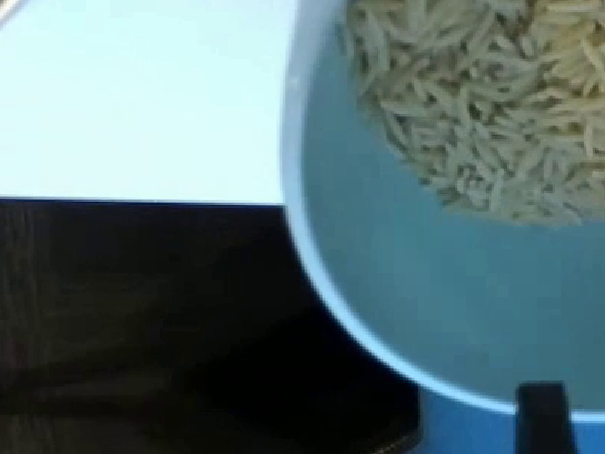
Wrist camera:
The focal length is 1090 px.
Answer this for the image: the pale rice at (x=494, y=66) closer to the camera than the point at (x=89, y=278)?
Yes

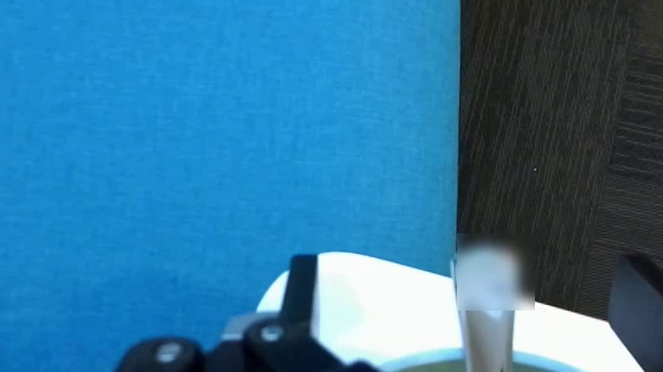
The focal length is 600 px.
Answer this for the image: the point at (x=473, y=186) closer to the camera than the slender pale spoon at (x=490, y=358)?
No

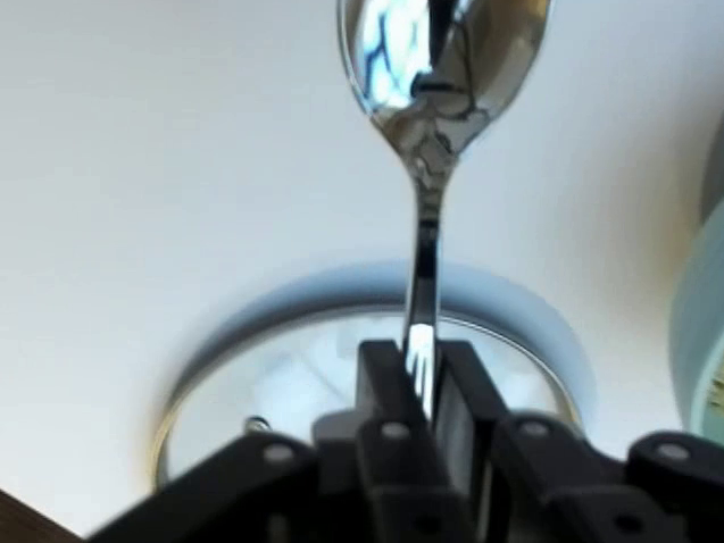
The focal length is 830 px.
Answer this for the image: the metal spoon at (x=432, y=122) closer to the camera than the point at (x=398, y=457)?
No

